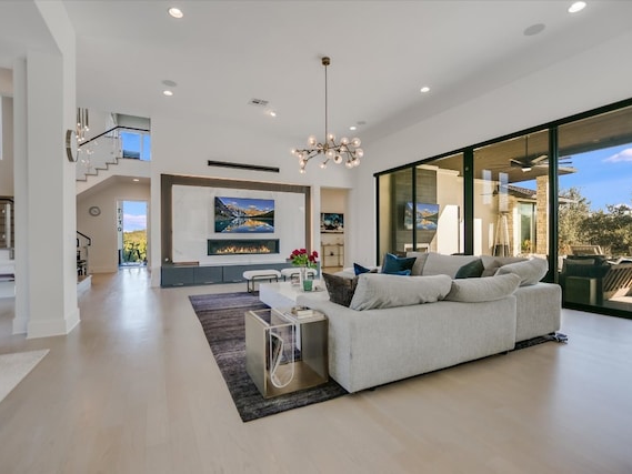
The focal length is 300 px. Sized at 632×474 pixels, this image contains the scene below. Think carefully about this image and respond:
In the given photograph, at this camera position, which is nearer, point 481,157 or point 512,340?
point 512,340

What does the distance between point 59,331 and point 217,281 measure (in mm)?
3572

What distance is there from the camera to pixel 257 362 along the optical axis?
2196mm

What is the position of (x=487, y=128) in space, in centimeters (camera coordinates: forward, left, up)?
(535, -307, 195)

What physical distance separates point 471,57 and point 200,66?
3970mm

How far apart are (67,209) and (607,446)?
198 inches

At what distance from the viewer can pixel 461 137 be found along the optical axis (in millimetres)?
5803

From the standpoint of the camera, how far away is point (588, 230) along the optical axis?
431cm

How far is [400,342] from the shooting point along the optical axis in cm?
219

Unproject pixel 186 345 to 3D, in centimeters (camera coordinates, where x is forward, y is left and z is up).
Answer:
(305, 133, -111)

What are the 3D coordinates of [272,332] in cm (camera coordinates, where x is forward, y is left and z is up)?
(217, 32, -69)

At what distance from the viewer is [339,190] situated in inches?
415

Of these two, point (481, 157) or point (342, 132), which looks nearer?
point (481, 157)

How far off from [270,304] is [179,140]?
15.9 ft

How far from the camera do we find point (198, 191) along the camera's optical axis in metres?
7.14

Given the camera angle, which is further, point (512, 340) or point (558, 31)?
point (558, 31)

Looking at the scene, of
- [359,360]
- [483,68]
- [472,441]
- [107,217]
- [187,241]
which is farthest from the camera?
[107,217]

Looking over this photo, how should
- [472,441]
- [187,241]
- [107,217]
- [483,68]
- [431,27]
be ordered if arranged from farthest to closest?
[107,217] > [187,241] > [483,68] > [431,27] > [472,441]

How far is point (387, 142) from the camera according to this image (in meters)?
7.75

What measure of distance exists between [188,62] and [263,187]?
3749 mm

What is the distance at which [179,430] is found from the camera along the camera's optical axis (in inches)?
67.3

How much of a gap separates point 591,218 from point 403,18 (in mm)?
3803

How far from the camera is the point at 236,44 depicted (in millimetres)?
3991
